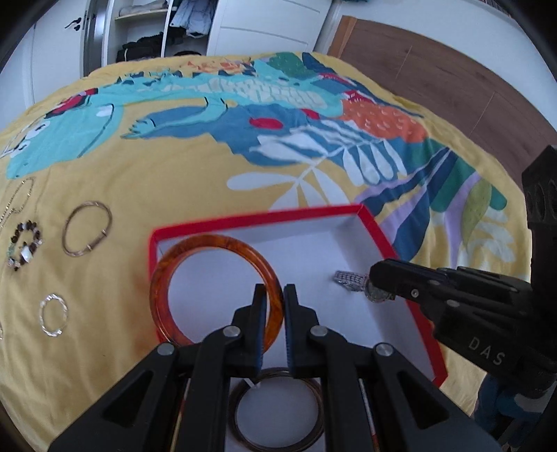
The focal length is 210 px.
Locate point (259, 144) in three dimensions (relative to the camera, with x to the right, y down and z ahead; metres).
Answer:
(-0.024, -0.132, 0.293)

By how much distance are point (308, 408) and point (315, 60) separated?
104.8 cm

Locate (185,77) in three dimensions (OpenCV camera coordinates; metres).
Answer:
(-0.271, -0.471, 0.469)

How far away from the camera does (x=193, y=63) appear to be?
620 millimetres

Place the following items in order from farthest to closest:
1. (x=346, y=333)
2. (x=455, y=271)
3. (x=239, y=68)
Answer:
(x=239, y=68)
(x=346, y=333)
(x=455, y=271)

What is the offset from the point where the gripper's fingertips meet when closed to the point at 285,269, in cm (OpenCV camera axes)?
(0.9, -0.3, 5.9)

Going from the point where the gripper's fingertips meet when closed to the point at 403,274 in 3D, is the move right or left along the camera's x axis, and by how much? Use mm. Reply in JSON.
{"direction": "right", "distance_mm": 79}

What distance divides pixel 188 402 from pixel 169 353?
0.083 ft

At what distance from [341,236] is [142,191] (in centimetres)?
22.6

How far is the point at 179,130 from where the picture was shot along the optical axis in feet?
0.904

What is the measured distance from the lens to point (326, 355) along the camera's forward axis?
65mm

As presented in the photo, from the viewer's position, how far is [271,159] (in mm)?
277

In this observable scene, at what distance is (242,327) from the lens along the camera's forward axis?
0.279 ft

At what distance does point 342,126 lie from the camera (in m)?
0.434

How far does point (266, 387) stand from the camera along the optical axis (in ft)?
0.410

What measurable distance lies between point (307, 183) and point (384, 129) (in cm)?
33.9

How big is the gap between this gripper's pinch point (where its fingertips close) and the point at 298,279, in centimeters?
6.1

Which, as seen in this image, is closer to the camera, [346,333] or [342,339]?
[342,339]

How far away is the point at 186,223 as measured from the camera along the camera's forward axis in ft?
0.482

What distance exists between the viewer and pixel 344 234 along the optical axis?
227 millimetres

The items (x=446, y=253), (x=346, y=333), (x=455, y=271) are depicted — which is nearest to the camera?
(x=455, y=271)

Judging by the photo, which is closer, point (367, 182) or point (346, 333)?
point (346, 333)

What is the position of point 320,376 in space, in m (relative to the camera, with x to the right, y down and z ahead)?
(0.017, 0.053, 0.066)

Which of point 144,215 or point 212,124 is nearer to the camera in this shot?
point 144,215

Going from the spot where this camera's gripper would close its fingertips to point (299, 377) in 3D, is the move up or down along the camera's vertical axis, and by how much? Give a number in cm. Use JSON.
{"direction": "down", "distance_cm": 1.8}

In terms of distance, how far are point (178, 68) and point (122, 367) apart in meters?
0.866

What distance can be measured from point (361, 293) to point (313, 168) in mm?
185
